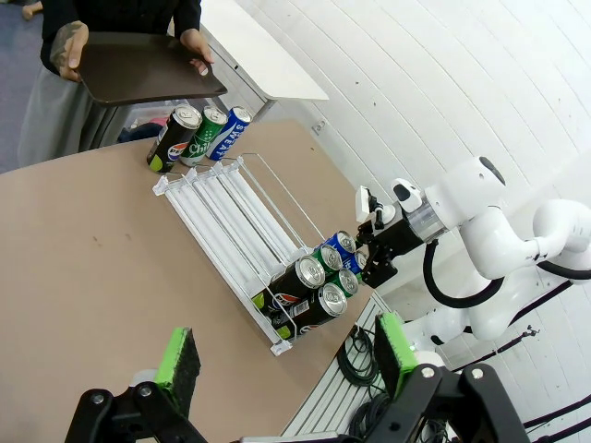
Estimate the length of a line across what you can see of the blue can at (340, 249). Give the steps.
Actual span ≈ 5.1 cm
Edge pixels: (330, 237), (348, 258)
Span in the image = √((348 - 330)² + (258 - 237)²) = 28 px
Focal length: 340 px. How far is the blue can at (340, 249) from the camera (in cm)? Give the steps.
Depth = focal length × actual span / span in the image = 340 × 5.1 / 28 = 61.9 cm
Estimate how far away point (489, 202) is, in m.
0.50
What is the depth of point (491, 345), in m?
1.92
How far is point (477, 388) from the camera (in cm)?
8.8
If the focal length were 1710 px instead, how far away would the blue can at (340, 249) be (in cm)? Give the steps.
Depth = focal length × actual span / span in the image = 1710 × 5.1 / 28 = 311.5 cm
